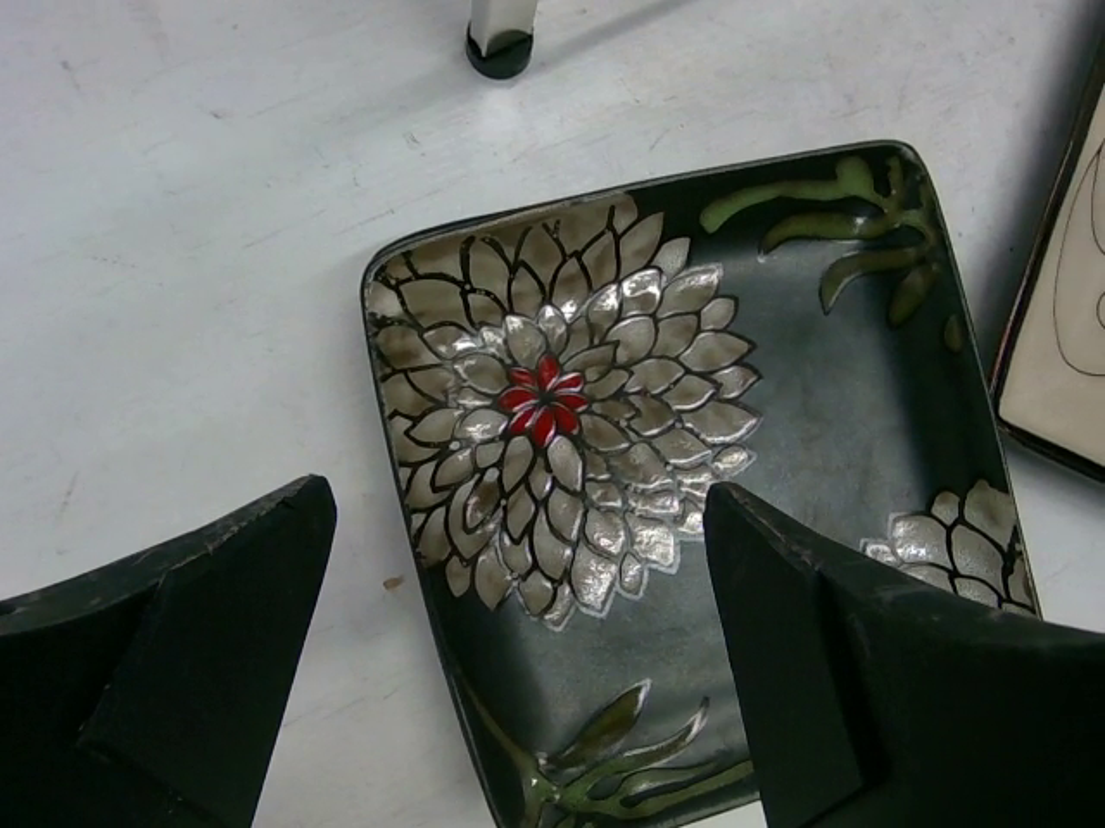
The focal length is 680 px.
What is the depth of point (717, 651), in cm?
22.3
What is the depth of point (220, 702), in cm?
10.1
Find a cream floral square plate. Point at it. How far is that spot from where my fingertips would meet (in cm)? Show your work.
Where the fingertips would meet: pixel (515, 496), depth: about 14.9 cm
Cream floral square plate: pixel (605, 354), depth: about 22.2 cm
Ahead = object depth - fingertip depth = 22.2 - 14.9 = 7.3 cm
Right of the fingertips: about 2.7 cm
Down from the fingertips: about -3.8 cm
Distance = sqrt(ahead^2 + right^2 + down^2) = sqrt(7.3^2 + 2.7^2 + (-3.8)^2) = 8.7 cm
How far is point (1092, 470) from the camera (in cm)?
24.6
